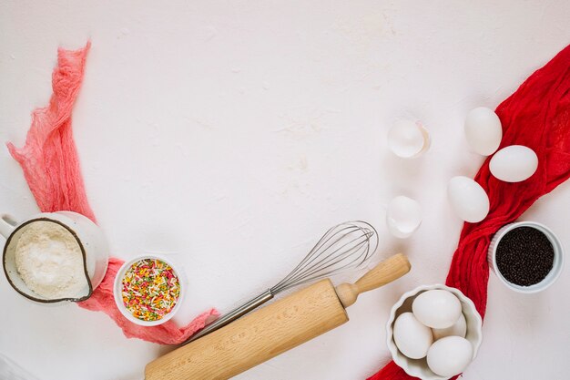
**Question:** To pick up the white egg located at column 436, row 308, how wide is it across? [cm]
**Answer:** 4.2

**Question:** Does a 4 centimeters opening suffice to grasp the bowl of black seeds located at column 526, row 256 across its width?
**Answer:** nope

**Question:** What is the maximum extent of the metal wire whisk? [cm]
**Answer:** 25.9

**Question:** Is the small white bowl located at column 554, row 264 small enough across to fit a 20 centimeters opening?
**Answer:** yep

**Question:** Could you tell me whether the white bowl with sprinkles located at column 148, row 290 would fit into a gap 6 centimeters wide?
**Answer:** nope

